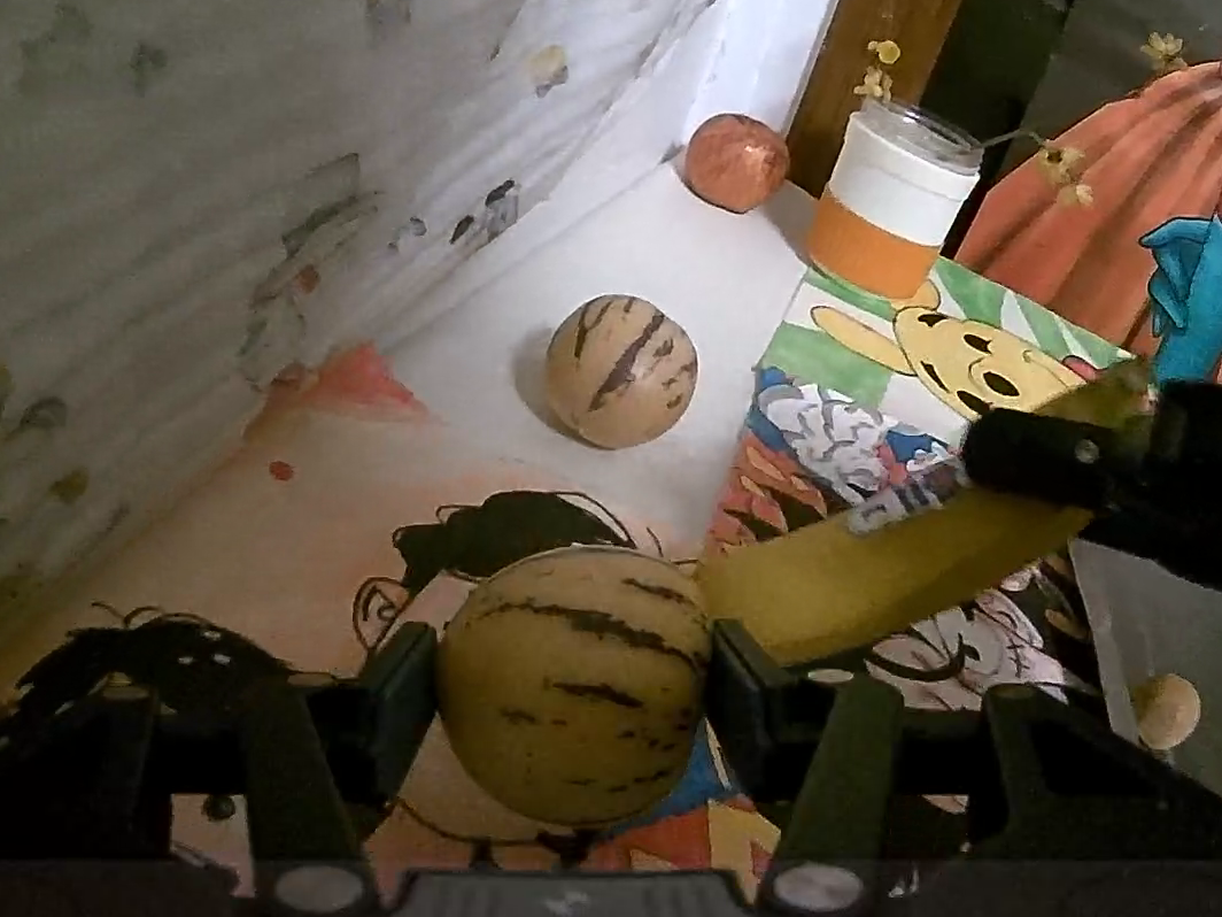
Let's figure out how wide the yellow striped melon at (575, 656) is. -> about 4.3 centimeters
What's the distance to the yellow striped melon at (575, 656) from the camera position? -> about 12.7 centimeters
